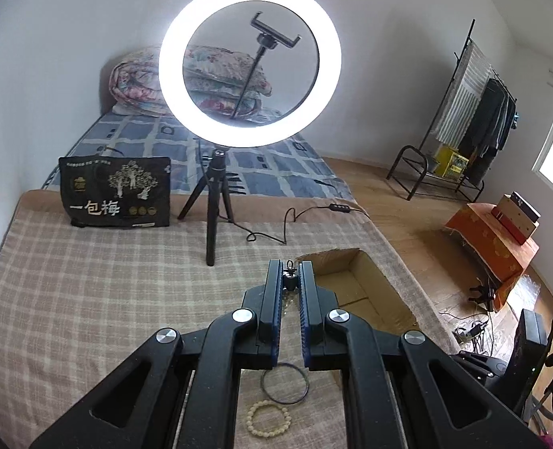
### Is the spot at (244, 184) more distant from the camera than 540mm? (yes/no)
Yes

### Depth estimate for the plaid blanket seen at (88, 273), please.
332mm

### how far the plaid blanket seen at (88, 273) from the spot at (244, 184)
492mm

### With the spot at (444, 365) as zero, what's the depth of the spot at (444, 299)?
956mm

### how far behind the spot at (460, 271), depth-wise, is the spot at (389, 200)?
449mm

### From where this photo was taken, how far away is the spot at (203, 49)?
859mm

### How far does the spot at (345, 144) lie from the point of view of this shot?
1928mm

